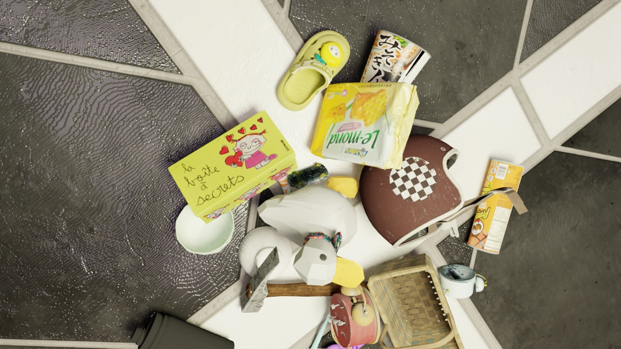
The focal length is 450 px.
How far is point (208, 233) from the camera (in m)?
0.870
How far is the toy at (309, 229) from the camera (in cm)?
86.5
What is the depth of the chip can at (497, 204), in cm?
106.1
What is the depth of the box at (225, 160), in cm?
86.9
